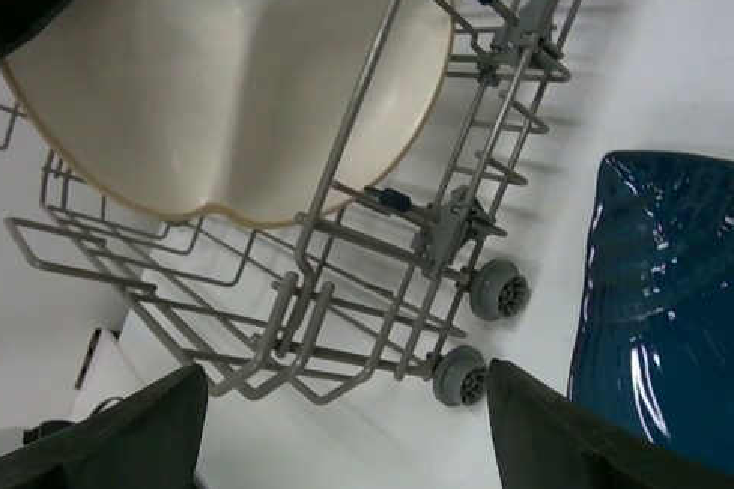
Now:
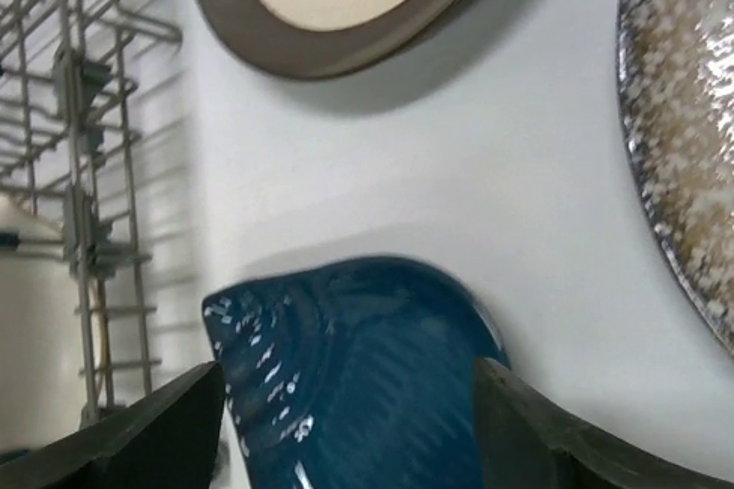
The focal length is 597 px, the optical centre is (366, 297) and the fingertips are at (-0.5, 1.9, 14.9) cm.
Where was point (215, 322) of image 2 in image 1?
[610, 178]
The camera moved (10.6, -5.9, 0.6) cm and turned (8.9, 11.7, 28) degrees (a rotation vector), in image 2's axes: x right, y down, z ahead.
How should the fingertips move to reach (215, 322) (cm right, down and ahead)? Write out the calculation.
Same point in image 1: (610, 178)
Lens distortion: small
With the camera's turn undone = (610, 178) rotated by (-8.9, -11.7, -28) degrees = (421, 208)
Disparity in x = 421 − 215 = 206 px
Pixels from centre = 421 − 366 = 55 px
Depth = (focal length × move right − pixels from centre × move ahead) / disparity = (597 × 10.6 − 55 × 0.6) / 206 = (6328.2 − 33) / 206 = 6295.2 / 206 = 30.6 cm
Right of the camera = (x − centre x) × depth / focal length = (215 − 366) × 30.6 / 597 = -7.7 cm
Down from the camera = (y − centre y) × depth / focal length = (322 − 297) × 30.6 / 597 = 1.3 cm
Offset = (right, down, depth) − fingertips = (-7.7, 1.3, 30.6) − (-0.5, 1.9, 14.9) = (-7.2, -0.6, 15.7) cm
Would closing now pinch that exact spot? no
